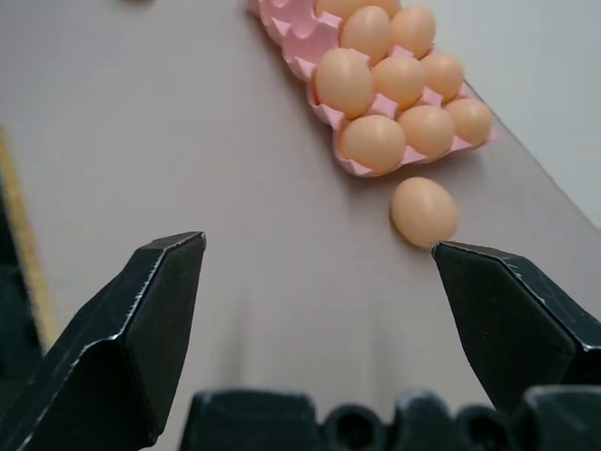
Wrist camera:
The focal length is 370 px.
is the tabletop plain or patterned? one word plain
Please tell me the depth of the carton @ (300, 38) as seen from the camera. ~294mm
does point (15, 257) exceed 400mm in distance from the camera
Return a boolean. false
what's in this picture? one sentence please a black two-fingered gripper is over a pale grey surface, with a pink tray of light brown eggs and one more egg lying beside it.
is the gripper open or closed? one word open
